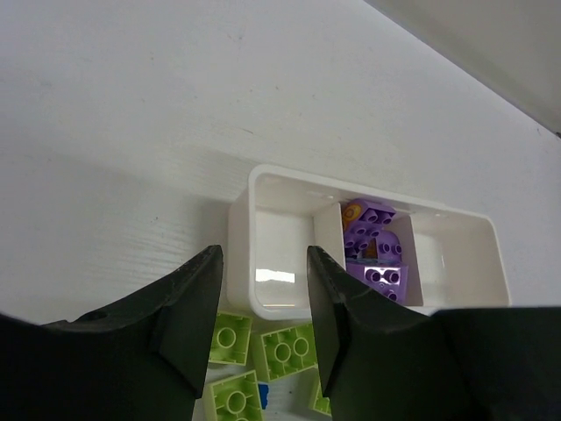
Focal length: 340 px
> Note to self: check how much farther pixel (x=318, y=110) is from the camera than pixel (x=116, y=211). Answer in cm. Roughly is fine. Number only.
13
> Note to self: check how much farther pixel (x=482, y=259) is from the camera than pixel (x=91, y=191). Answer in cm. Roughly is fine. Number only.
13
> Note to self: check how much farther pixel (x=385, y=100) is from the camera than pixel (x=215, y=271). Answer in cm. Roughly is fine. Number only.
29
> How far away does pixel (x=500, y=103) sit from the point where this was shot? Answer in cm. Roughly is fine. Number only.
60
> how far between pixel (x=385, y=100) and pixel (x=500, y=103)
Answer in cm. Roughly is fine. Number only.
32
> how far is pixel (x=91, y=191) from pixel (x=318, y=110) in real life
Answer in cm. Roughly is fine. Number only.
23
